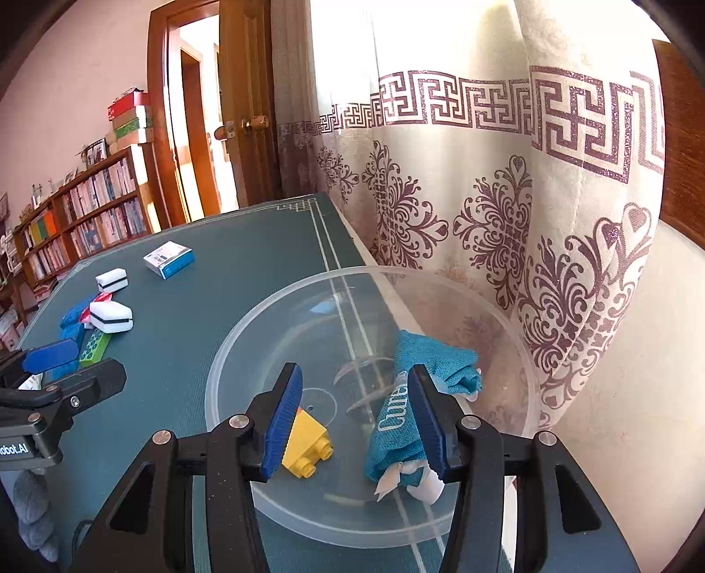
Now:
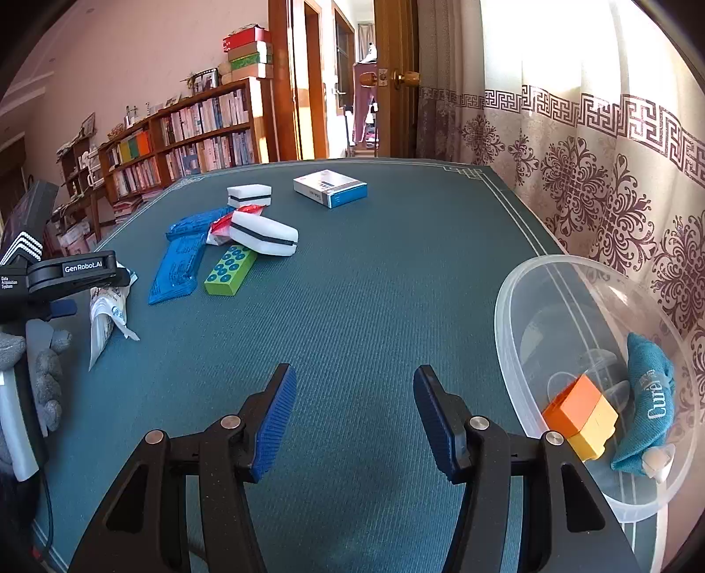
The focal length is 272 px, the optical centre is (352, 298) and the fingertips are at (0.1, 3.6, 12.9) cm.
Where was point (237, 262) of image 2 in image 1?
[96, 342]
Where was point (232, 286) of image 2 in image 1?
[94, 360]
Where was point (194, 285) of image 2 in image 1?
[76, 364]
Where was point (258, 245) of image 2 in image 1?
[104, 328]
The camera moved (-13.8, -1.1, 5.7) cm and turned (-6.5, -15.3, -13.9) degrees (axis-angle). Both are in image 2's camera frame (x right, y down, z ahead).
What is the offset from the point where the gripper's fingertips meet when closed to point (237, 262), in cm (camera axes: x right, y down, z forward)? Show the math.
Same point in image 1: (96, 342)
Lens distortion: too large to triangulate
Depth by eye ~ 23.3 cm
Right of the camera ~ -10.6 cm
Down from the camera ~ -3.4 cm
From the fingertips = (right, down, depth) - fingertips = (-10.6, -3.4, 23.3) - (0.1, 3.6, 12.9) = (-10.7, -7.0, 10.4) cm
Is that point where the fingertips would close? no
